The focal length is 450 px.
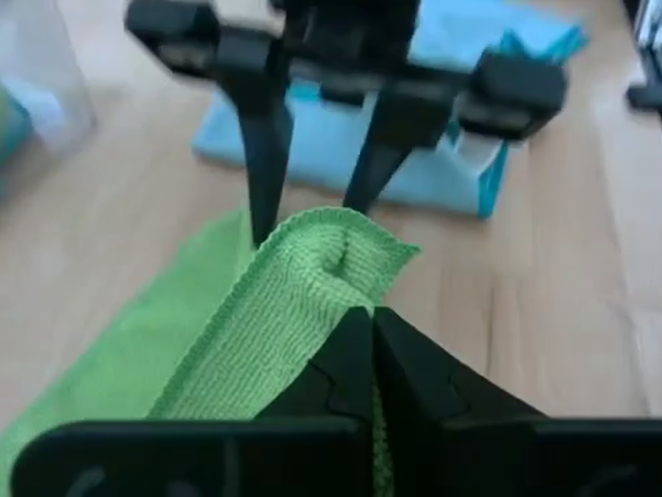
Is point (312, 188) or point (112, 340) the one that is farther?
point (312, 188)

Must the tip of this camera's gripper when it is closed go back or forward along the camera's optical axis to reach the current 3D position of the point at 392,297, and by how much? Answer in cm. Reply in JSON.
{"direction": "forward", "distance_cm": 11.2}

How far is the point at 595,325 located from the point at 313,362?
0.626 ft

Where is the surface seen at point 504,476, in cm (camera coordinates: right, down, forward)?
(1.6, 2.2, 4.2)

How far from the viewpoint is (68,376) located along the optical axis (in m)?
0.19

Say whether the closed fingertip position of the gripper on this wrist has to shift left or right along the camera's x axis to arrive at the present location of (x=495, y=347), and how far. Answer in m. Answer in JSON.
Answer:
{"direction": "right", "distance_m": 0.066}

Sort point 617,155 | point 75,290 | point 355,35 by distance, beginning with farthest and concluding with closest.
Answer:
point 617,155 > point 75,290 > point 355,35

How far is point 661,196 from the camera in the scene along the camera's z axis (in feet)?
0.88

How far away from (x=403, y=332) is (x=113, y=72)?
1.123ft

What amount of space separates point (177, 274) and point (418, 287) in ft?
0.40

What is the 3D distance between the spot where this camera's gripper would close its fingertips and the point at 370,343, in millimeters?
26

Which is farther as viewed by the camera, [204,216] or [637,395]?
[204,216]

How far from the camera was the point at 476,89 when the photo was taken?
0.588ft

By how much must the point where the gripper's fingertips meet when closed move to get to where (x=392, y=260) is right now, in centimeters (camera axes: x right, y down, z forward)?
(0.8, -1.7, 2.2)

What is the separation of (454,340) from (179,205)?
0.17 metres

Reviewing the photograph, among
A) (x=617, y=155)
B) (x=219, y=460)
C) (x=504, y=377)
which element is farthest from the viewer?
(x=617, y=155)

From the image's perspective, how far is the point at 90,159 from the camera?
0.28m

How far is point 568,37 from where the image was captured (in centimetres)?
37.0

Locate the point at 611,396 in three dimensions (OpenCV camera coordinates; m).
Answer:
(0.122, 0.065, 0.192)

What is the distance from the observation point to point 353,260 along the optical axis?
0.433ft

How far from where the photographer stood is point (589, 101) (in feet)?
1.07

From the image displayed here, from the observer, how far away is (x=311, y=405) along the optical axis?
0.199ft

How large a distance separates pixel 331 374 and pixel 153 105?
11.76 inches

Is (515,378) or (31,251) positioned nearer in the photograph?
(515,378)

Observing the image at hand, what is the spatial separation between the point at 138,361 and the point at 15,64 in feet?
0.66

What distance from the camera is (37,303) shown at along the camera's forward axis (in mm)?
215

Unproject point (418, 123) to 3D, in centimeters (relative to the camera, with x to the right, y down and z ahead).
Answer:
(3.5, -5.0, 17.8)
